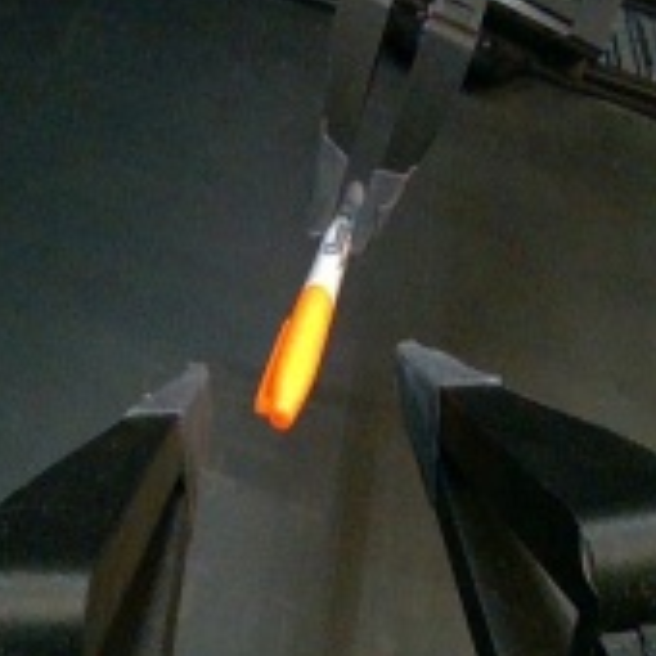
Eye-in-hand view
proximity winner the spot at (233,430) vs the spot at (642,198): The spot at (233,430)
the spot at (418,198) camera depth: 47.2 cm
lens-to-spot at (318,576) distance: 31.9 cm
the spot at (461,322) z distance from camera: 42.0 cm
